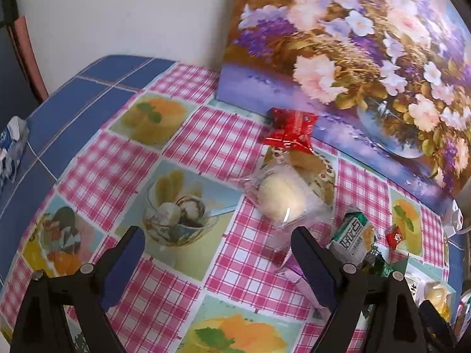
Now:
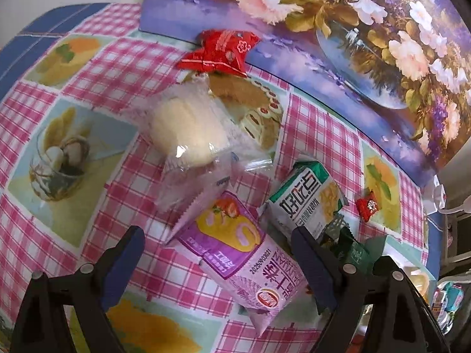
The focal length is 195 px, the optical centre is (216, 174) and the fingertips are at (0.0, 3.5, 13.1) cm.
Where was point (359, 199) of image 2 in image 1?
[388, 233]
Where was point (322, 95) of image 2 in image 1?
[360, 156]
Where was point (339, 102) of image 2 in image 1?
[373, 160]
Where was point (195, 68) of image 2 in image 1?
[275, 144]
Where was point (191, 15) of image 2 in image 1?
[263, 93]
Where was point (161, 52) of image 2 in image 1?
[243, 125]
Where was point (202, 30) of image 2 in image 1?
[273, 107]
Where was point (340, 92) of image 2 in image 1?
[373, 152]
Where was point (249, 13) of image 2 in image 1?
[309, 94]
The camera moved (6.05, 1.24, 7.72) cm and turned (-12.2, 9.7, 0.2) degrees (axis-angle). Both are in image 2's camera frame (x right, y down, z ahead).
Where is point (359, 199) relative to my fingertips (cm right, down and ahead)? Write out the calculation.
Same point in image 1: (388, 233)
Lens distortion: too large to triangulate
Depth ≈ 17.8 cm
Right of the camera ≈ 16.4 cm
Down from the camera ≈ 2.8 cm
From the fingertips = (right, down, depth) - fingertips = (16.4, 2.8, 17.8) - (0.0, 3.5, 13.1) = (16.4, -0.7, 4.7) cm
If I closed now, would that point be between the fingertips? no
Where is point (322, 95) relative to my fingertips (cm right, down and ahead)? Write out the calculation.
Same point in image 1: (360, 156)
Lens distortion: too large to triangulate
Depth ≈ 21.7 cm
Right of the camera ≈ 14.1 cm
Down from the camera ≈ -10.6 cm
From the fingertips = (right, down, depth) - fingertips = (14.1, -10.6, 21.7) - (0.0, 3.5, 13.1) = (14.1, -14.1, 8.6) cm
If I closed now, would that point be between the fingertips? no
